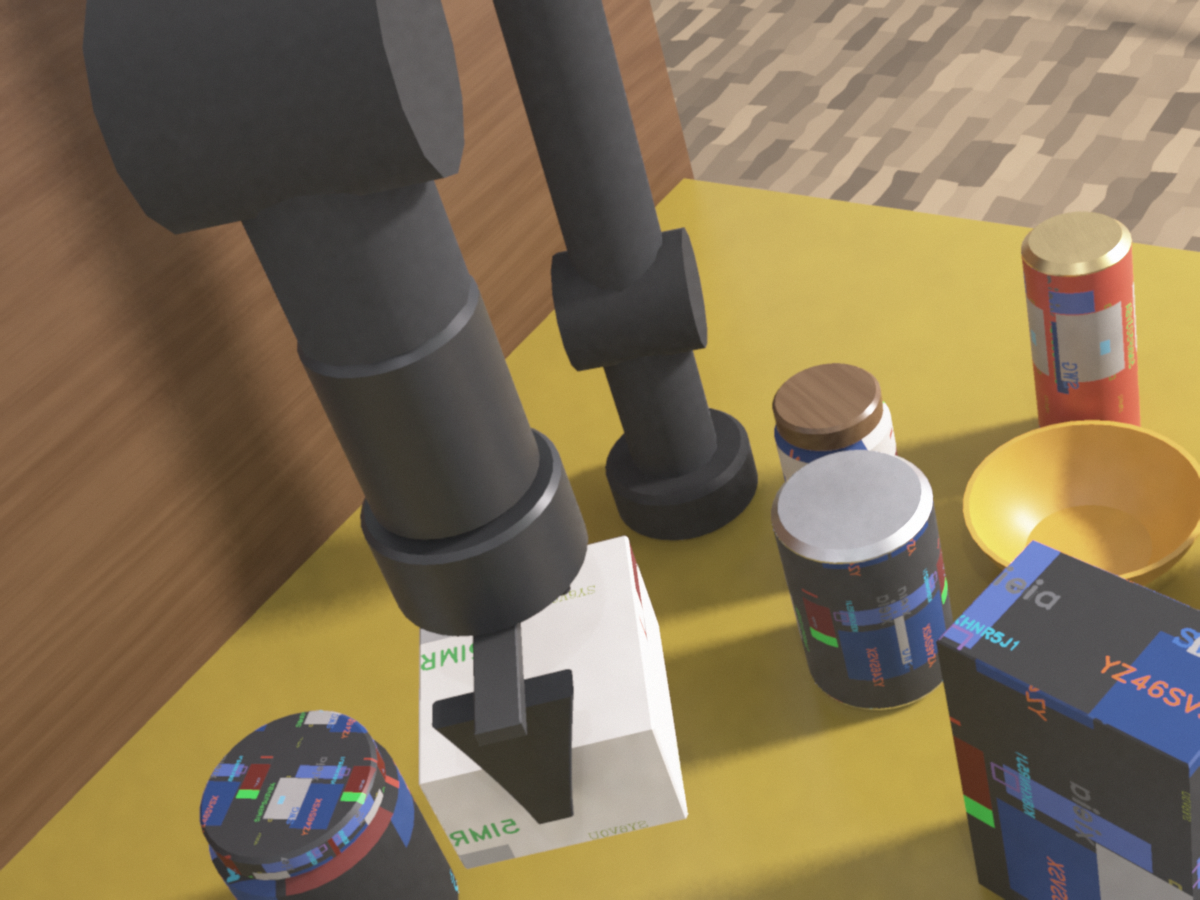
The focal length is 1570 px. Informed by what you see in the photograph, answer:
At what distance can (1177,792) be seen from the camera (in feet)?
1.731

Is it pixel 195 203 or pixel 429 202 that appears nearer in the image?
pixel 195 203

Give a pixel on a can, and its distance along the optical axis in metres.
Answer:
(1082, 319), 0.786 metres

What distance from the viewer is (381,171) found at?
0.364 metres

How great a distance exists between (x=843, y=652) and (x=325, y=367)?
39.5 cm

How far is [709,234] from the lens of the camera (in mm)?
1122

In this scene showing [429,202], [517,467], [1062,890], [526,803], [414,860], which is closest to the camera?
[429,202]

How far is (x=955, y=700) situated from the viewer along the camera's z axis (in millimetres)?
597

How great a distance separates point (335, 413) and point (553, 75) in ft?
1.177

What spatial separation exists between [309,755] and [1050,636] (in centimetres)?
31.8

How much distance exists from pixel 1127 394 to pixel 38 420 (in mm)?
559

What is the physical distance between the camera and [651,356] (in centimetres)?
82.6

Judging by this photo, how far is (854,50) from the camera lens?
110.98 inches

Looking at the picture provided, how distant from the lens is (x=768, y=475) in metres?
0.913

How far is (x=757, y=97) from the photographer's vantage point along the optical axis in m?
2.779

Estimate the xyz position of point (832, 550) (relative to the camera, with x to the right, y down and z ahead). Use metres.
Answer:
(0.103, 0.045, 0.699)

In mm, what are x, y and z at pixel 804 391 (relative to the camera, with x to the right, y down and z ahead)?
(104, -30, 801)

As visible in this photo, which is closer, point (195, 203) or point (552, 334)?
point (195, 203)
